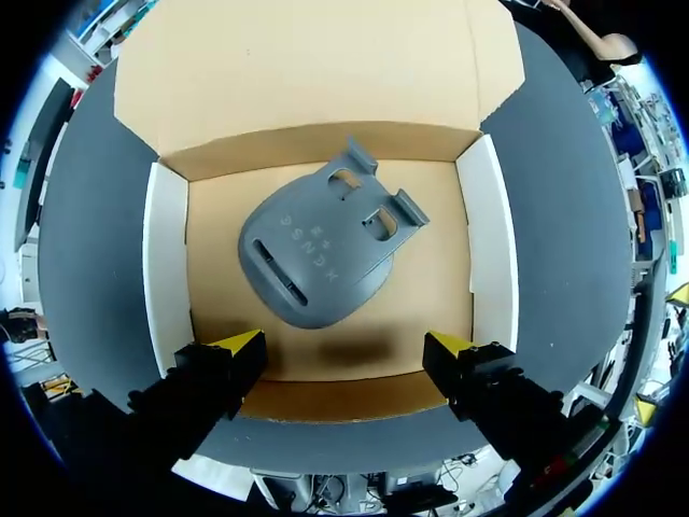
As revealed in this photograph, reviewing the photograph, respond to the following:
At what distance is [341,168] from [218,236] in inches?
3.30

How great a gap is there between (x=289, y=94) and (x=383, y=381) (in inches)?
6.34

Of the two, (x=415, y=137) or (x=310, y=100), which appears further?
(x=415, y=137)

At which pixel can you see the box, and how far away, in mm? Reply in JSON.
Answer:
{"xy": [167, 270], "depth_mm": 108}

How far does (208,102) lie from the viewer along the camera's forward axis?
0.080 m

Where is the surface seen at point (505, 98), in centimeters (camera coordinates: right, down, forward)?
(9.3, -9.0, 8.5)

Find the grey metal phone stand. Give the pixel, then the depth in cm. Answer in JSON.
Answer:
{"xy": [318, 253], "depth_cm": 10.5}

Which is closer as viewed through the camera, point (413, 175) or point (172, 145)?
point (172, 145)

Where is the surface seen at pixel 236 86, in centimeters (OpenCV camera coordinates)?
(-5.3, -8.1, 7.9)

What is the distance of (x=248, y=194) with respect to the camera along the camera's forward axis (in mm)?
125

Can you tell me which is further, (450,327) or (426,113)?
(450,327)

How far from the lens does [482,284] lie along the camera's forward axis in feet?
0.368

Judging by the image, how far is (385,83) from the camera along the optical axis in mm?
85

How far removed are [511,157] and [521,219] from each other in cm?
5.2

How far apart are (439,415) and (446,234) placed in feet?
0.419

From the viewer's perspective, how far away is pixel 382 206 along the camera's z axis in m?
0.108

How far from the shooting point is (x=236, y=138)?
9.8 centimetres

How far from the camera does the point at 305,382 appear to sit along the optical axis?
0.394 ft

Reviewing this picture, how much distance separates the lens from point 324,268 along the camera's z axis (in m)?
0.105
